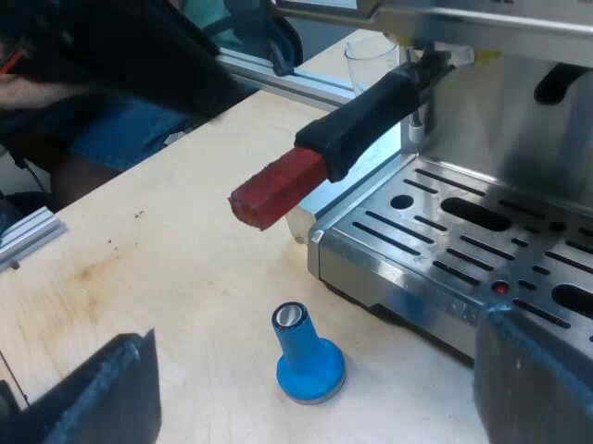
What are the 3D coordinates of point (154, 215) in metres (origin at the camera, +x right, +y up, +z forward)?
(-0.167, 0.018, 0.630)

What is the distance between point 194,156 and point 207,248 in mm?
187

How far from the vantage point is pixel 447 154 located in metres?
0.470

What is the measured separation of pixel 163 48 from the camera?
8.79 inches

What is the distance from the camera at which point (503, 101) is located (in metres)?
0.399

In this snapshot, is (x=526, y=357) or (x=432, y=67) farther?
(x=432, y=67)

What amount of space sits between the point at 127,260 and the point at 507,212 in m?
0.370

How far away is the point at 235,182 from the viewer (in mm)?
641

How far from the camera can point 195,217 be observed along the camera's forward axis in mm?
608

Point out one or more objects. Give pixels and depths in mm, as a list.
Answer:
- handle (367, 119): 285 mm
- blue tamper (307, 356): 386 mm
- espresso machine (518, 139): 408 mm

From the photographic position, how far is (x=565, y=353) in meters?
0.085

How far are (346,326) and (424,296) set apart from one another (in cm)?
8.5

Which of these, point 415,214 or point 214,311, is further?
point 214,311

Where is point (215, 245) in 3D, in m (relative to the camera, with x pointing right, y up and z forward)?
(-0.089, -0.013, 0.563)

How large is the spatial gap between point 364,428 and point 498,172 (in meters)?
0.218

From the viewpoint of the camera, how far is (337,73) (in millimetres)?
774

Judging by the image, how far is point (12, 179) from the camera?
1299 mm
